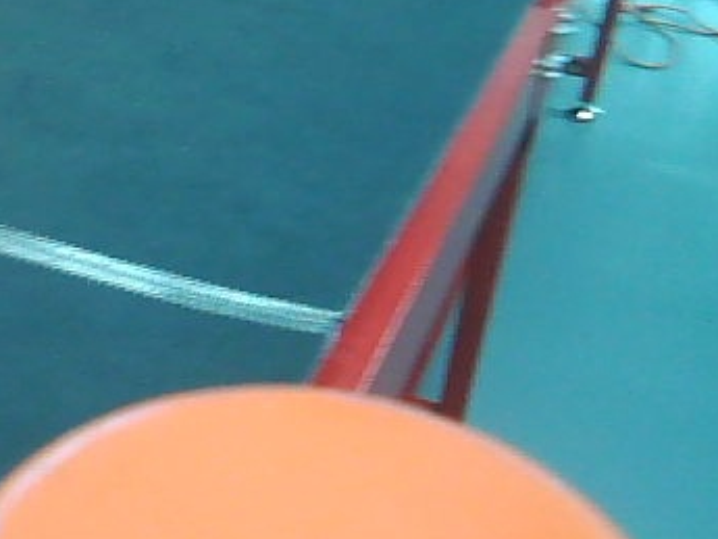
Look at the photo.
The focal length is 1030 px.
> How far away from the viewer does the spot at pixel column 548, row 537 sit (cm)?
Its depth is about 9.5 cm.
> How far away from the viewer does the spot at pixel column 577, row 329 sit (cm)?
Its depth is about 240.4 cm.
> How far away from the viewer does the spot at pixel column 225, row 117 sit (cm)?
Its depth is about 81.8 cm.
